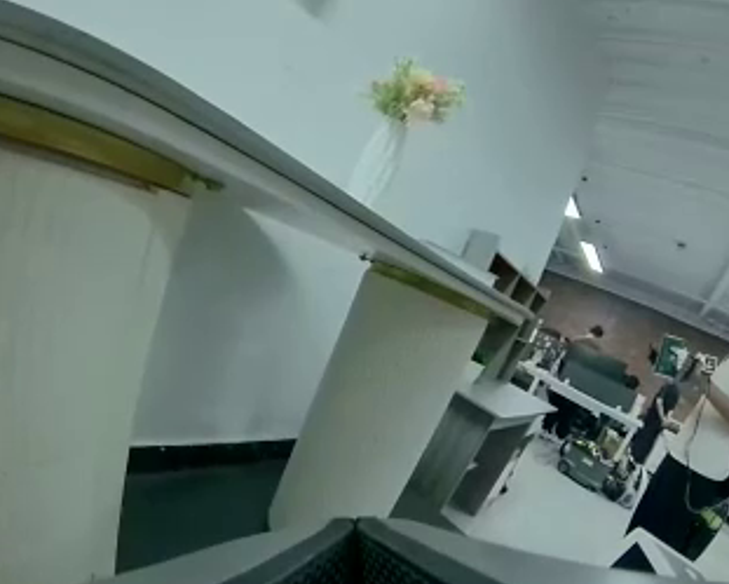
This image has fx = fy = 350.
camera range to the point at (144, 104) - 146 millimetres
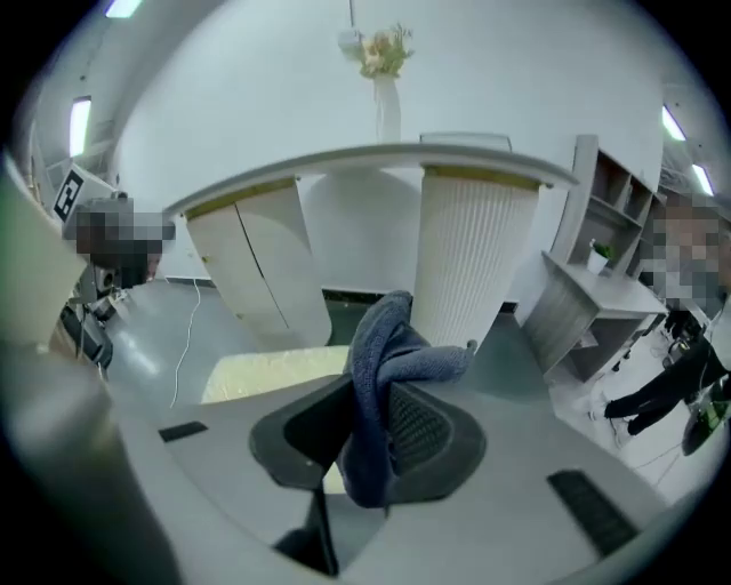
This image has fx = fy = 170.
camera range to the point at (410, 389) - 85 millimetres
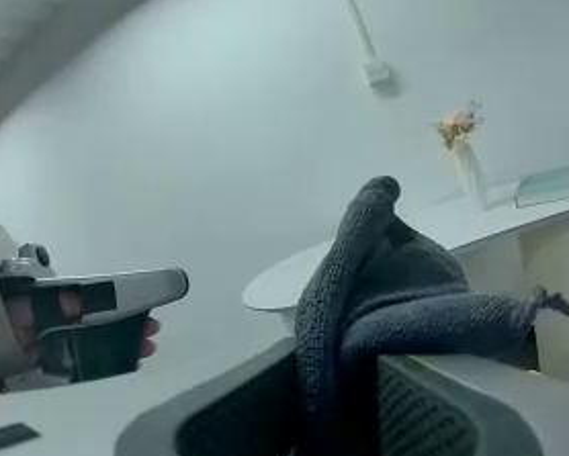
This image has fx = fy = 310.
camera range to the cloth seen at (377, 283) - 105 millimetres
